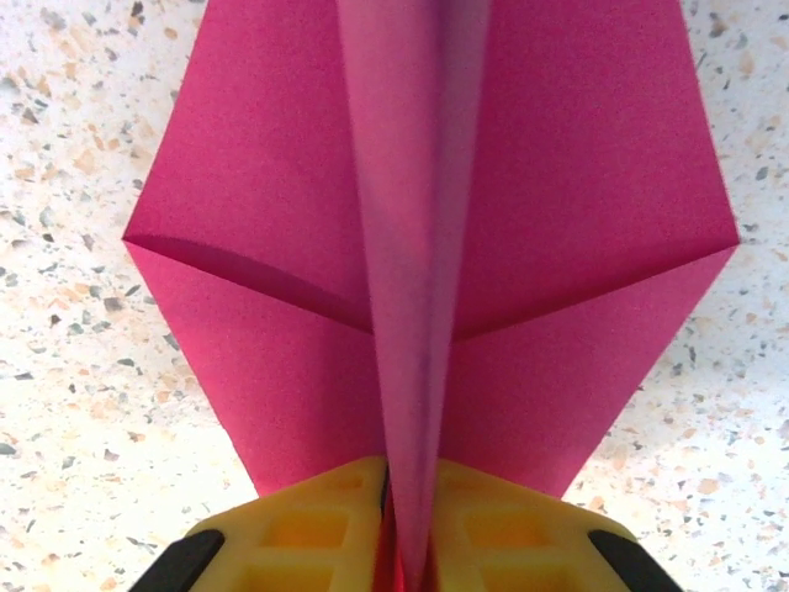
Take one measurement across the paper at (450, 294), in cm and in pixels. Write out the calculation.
Actual span ≈ 9.8 cm
Endpoints: (153, 294), (702, 294)
Span in pixels = 702 − 153 = 549 px
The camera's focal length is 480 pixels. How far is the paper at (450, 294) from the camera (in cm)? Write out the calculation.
Distance = focal length × actual span ÷ span in pixels = 480 × 9.8 ÷ 549 = 8.6 cm
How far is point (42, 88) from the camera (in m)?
0.080
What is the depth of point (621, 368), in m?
0.089
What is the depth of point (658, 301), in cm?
8.5
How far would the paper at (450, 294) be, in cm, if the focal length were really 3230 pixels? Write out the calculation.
Distance = focal length × actual span ÷ span in pixels = 3230 × 9.8 ÷ 549 = 57.7 cm
